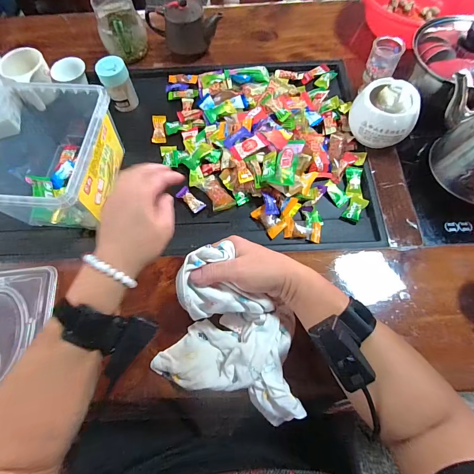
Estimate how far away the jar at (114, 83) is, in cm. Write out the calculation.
Edges: (104, 57), (131, 111)
Actual span ~ 10.8 cm
Span in the image = sqrt((131 - 104)**2 + (111 - 57)**2) = 60 px
Focal length ~ 300 px
Distance = focal length * actual span / span in the image = 300 * 10.8 / 60 = 54.0 cm
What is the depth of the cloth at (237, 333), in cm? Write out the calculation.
Edges: (190, 252), (304, 417)
Actual span ~ 23.1 cm
Span in the image = sqrt((304 - 190)**2 + (417 - 252)**2) = 201 px
Distance = focal length * actual span / span in the image = 300 * 23.1 / 201 = 34.5 cm
